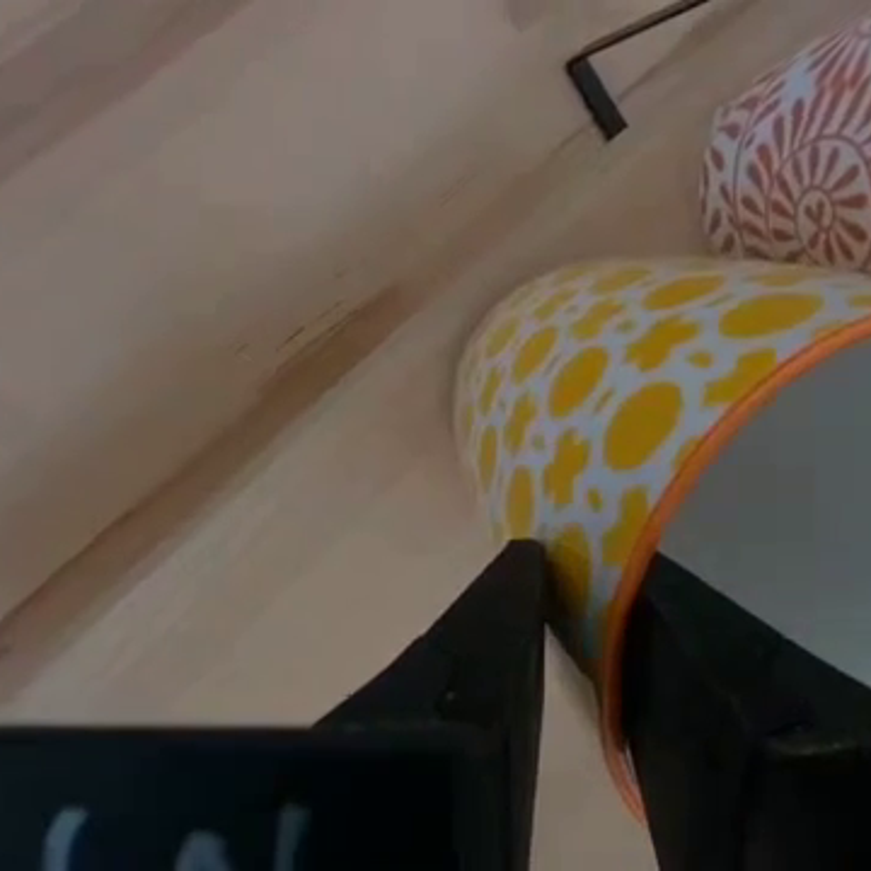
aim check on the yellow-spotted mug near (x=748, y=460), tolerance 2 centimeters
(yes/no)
No
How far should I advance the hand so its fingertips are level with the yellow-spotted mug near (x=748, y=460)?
About 1.9 inches, forward only.
